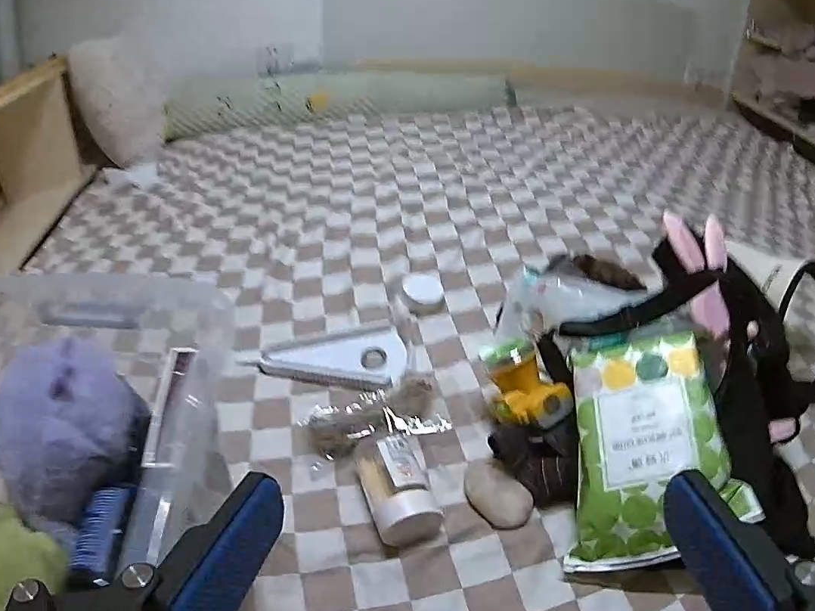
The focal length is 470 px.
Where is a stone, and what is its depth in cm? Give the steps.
Location: (499, 491)
Endpoints: (479, 514), (512, 476)
Size in the image = √((512 - 479)² + (514 - 476)²) = 50 px
Physical size ≈ 4.0 cm
Distance from the camera = focal length · physical size / size in the image = 470 · 4.0 / 50 = 37.6 cm
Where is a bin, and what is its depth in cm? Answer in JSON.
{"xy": [174, 355], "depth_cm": 23.1}
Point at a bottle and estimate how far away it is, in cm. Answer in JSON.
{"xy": [401, 491], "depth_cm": 32.5}
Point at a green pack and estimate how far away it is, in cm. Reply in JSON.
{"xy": [643, 461], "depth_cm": 30.7}
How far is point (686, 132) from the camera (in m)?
1.11
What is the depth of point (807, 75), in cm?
97.6
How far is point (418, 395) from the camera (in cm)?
43.7
